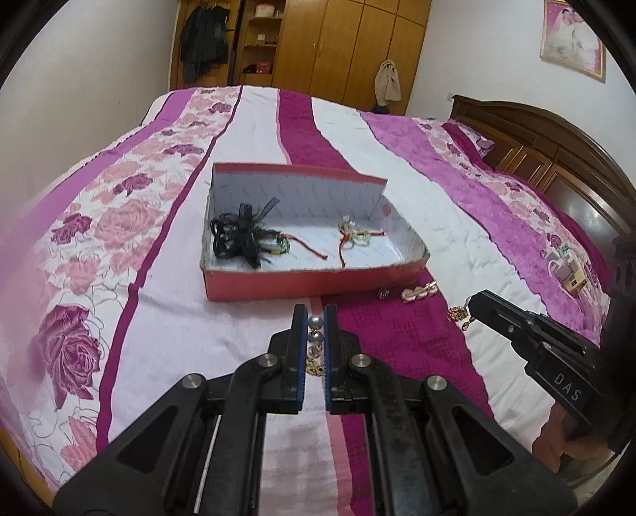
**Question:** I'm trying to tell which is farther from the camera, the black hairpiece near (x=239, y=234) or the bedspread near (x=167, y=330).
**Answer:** black hairpiece

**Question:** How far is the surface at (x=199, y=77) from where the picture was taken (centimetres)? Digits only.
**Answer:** 207.1

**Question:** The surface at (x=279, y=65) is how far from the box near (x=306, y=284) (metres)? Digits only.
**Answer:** 2.571

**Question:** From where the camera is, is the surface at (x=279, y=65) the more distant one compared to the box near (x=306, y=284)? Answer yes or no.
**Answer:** yes

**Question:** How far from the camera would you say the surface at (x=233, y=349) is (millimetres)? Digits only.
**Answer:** 197

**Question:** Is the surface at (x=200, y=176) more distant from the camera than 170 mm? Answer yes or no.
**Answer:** yes

